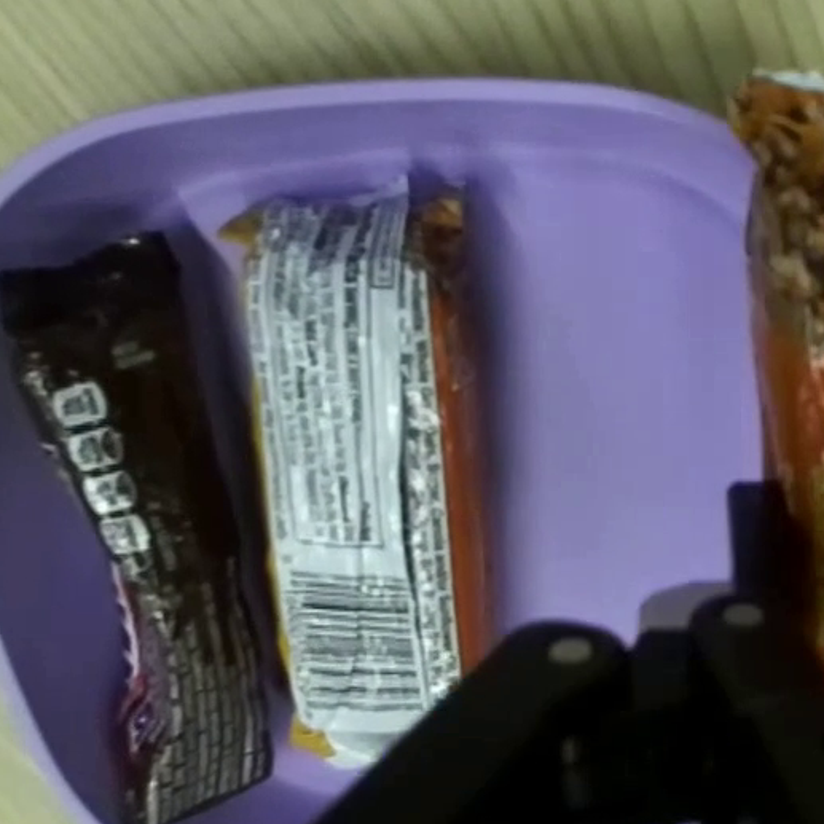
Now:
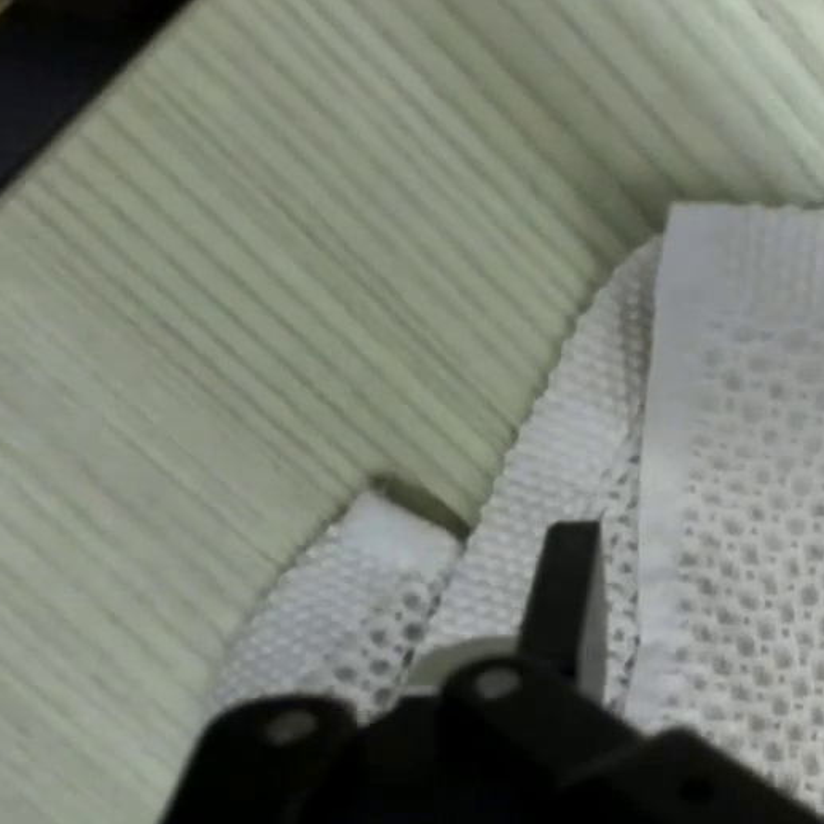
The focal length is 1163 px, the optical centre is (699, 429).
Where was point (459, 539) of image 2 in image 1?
out of view
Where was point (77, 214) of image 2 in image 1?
out of view
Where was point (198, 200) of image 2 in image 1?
out of view
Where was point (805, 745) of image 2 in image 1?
out of view
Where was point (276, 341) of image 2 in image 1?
out of view
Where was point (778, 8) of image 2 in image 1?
out of view
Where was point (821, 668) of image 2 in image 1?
out of view
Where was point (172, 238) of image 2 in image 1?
out of view
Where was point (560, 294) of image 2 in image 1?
out of view
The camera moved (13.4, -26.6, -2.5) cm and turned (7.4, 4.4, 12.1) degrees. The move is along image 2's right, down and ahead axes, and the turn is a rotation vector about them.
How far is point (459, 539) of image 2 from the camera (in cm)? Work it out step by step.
Match in image 1: out of view, so can't triangulate
Estimated depth ≈ 20.8 cm
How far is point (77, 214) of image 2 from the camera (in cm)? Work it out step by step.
Match in image 1: out of view, so can't triangulate
Estimated depth ≈ 18.6 cm
